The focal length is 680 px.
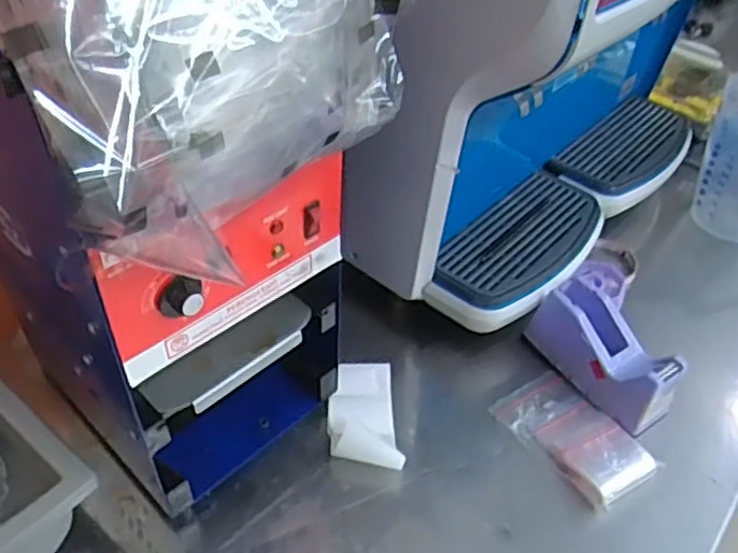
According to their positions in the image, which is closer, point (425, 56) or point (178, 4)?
point (178, 4)

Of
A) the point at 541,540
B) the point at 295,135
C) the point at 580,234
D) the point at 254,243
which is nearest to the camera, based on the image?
the point at 295,135

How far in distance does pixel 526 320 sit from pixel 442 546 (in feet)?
0.884

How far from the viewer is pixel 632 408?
0.671m

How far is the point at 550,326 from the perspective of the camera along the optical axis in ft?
2.401

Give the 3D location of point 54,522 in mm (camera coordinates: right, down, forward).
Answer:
(-246, 192, 532)

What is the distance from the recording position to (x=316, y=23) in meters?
0.328

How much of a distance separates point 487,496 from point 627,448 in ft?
0.479

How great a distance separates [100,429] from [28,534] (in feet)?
0.466

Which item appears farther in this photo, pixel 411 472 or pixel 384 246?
pixel 384 246

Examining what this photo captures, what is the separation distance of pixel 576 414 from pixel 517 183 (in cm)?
29.7

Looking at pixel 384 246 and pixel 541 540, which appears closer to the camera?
pixel 541 540

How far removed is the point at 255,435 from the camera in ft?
2.178

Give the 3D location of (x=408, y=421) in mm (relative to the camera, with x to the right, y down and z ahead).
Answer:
(42, 153, 720)

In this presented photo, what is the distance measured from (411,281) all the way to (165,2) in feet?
1.545

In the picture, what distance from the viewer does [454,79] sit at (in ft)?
1.773

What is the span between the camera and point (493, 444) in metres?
0.679

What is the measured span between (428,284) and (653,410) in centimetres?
25.6

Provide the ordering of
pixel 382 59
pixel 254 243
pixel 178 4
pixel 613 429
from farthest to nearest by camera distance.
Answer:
pixel 613 429 → pixel 254 243 → pixel 382 59 → pixel 178 4

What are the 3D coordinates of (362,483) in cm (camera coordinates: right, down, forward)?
(-0.7, 20.0, 65.7)

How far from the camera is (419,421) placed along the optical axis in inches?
28.46

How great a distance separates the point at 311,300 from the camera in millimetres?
605

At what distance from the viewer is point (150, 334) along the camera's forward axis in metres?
0.447
